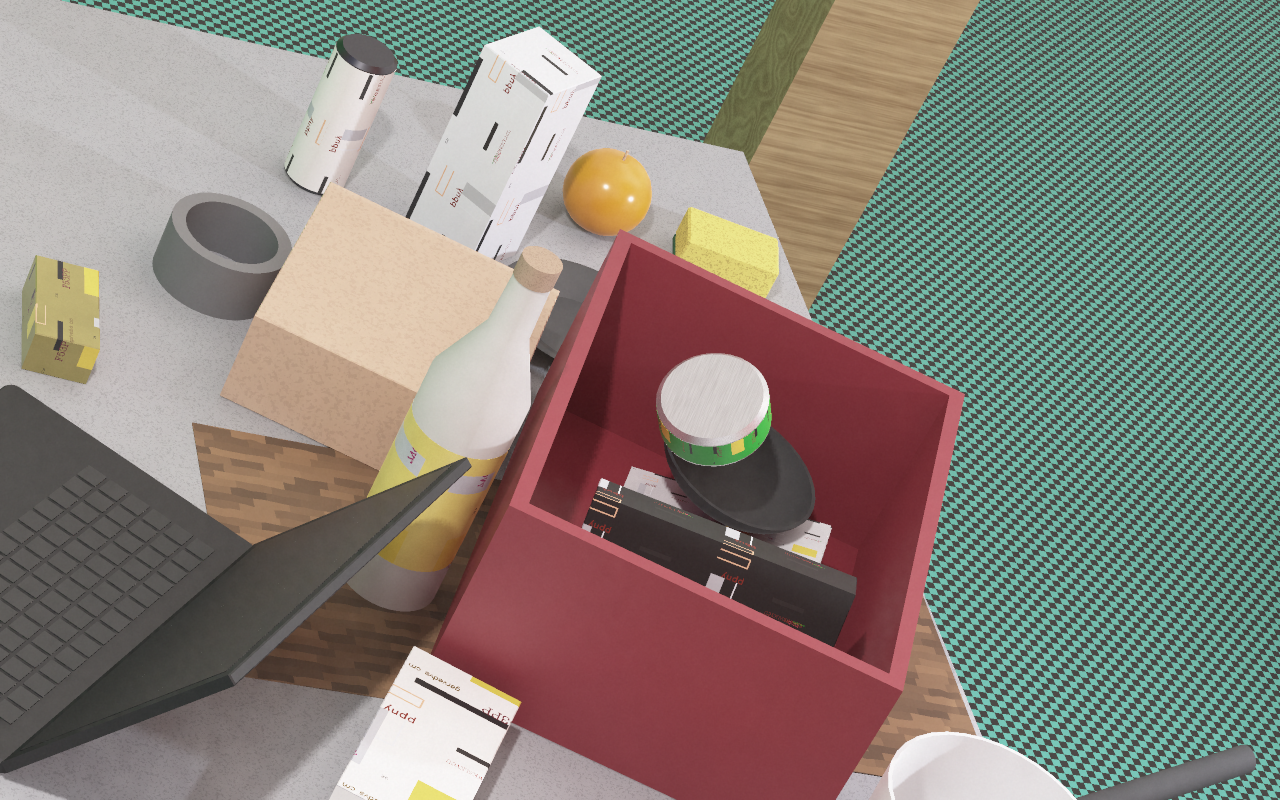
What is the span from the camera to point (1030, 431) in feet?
14.140

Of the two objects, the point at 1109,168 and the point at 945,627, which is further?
the point at 1109,168

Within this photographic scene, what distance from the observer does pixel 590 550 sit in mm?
2399

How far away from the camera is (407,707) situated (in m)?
2.397

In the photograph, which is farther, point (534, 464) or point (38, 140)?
point (38, 140)

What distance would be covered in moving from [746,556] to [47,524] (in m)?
0.490

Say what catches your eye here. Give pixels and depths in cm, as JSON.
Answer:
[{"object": "can", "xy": [340, 113], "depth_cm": 285.9}, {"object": "box", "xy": [60, 320], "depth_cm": 257.7}]

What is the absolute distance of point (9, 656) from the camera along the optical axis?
7.589 feet

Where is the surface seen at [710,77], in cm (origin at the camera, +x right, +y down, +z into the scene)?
(9.4, -43.0, 467.4)

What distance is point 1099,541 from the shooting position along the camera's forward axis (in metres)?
4.180

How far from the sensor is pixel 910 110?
4.098m

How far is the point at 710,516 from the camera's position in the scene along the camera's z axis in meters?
2.657

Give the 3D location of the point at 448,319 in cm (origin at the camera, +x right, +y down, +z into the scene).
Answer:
(-14.8, -6.2, 269.8)

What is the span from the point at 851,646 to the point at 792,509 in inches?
5.19

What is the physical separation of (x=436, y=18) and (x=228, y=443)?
1966 mm

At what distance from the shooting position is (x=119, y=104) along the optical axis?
289.5cm

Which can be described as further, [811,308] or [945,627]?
[811,308]

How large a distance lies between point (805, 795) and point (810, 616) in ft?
0.415
